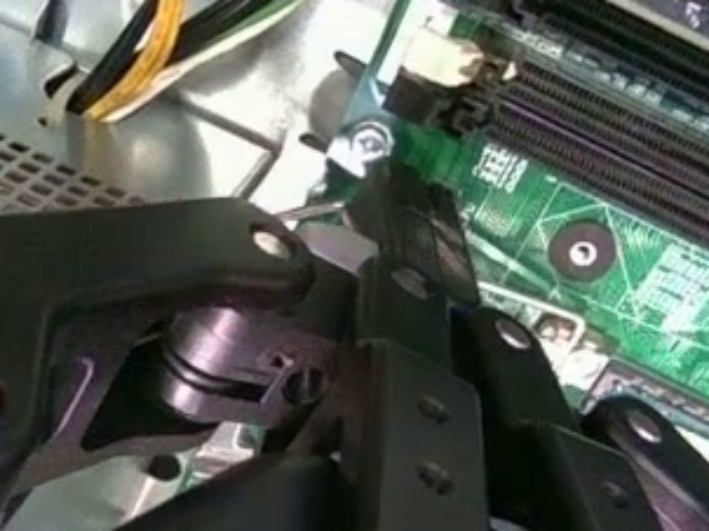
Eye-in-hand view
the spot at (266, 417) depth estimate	12 centimeters.
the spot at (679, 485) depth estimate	11 centimeters.
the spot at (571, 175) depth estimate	16 centimeters.
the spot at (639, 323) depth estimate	18 centimeters.
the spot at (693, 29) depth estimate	12 centimeters.
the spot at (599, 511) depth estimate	9 centimeters.
